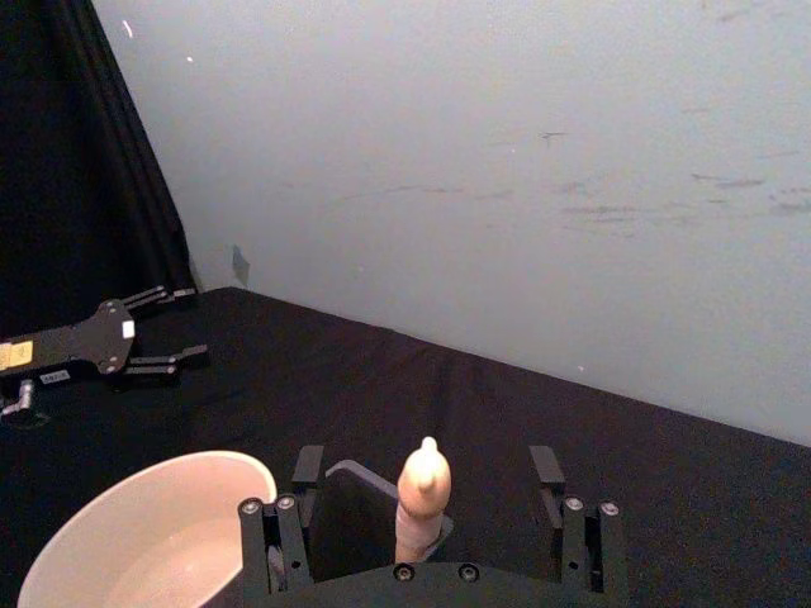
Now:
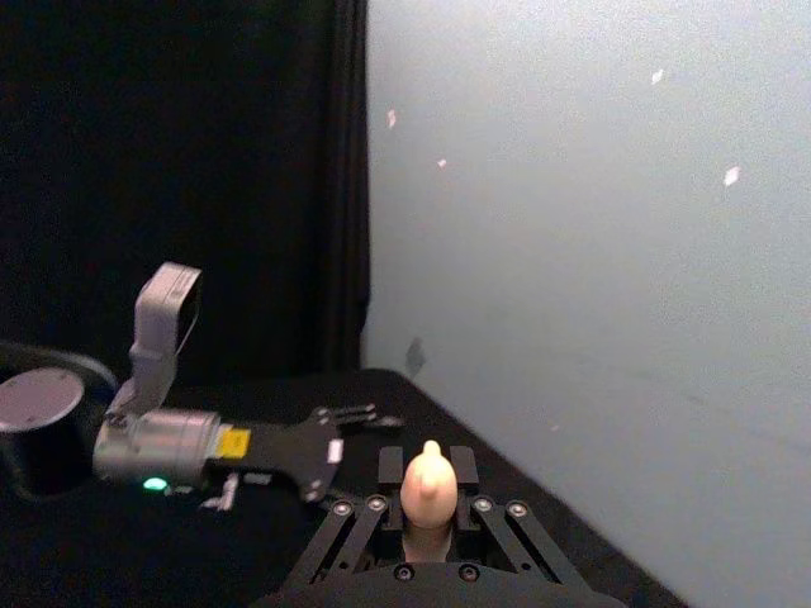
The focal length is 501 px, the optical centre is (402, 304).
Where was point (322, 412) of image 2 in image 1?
[109, 304]
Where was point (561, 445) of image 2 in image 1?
[371, 281]
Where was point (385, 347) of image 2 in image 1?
[213, 267]
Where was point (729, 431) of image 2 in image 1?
[468, 206]
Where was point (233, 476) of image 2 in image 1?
[27, 382]
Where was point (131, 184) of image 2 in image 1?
out of view
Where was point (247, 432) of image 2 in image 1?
[31, 342]
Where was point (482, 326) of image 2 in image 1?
[279, 206]
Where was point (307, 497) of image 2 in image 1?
[107, 370]
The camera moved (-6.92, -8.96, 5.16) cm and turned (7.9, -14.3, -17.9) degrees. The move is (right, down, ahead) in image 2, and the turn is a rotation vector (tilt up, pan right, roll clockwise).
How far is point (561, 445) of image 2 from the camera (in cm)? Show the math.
In image 1: (371, 281)
Lens distortion: small
Corrected for the turn = (371, 281) rotated by (-7.9, 14.3, 17.9) degrees = (493, 361)
Shift in y = 361 - 445 = -84 px
Pixels from centre = 361 - 304 = 57 px
Depth = (focal length * move down - pixels from centre * move ahead) / shift = (501 * (-8.96) - 57 * 5.16) / (-84) = (-4488.96 - 294.12) / (-84) = -4783.08 / (-84) = 56.9 cm
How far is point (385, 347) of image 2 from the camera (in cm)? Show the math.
In image 1: (213, 267)
Lens distortion: small
Corrected for the turn = (213, 267) rotated by (-7.9, 14.3, 17.9) degrees = (354, 301)
Shift in y = 301 - 347 = -46 px
Pixels from centre = 301 - 304 = -3 px
Depth = (focal length * move down - pixels from centre * move ahead) / shift = (501 * (-8.96) - (-3) * 5.16) / (-46) = (-4488.96 - (-15.48)) / (-46) = -4473.48 / (-46) = 97.2 cm
